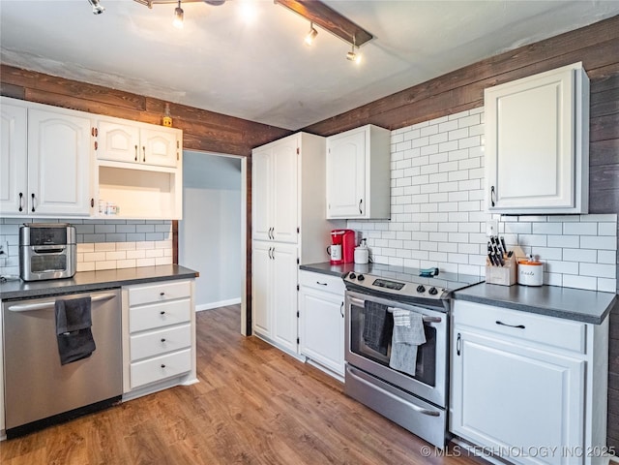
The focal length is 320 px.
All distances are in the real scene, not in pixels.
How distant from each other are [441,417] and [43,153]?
321 centimetres

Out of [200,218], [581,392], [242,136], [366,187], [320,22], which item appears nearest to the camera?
[581,392]

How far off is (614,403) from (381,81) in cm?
267

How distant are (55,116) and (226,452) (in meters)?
2.59

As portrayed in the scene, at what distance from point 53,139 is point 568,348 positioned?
3416mm

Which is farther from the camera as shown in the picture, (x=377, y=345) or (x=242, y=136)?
(x=242, y=136)

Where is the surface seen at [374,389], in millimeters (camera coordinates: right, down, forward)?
(464, 1117, 2309)

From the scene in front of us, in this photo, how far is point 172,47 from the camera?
7.23ft

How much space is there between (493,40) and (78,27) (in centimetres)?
262

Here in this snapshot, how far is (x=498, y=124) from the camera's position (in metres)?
2.04

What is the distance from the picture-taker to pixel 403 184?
2.95 meters

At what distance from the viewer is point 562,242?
6.68ft

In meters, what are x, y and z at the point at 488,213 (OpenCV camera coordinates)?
(1.31, -0.14, 2.36)

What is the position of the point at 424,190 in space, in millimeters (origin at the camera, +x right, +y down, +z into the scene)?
(982, -361, 2785)

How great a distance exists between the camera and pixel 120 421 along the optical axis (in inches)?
86.7

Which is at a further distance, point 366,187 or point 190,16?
point 366,187

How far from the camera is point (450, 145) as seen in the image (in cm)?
261

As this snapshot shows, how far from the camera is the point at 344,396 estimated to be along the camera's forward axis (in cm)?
253

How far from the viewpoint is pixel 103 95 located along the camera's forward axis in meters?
2.83

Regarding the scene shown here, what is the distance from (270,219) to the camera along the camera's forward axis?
3469mm

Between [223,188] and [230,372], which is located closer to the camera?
[230,372]

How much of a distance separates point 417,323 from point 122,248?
254 centimetres

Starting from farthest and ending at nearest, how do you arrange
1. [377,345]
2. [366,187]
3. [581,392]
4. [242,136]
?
[242,136], [366,187], [377,345], [581,392]
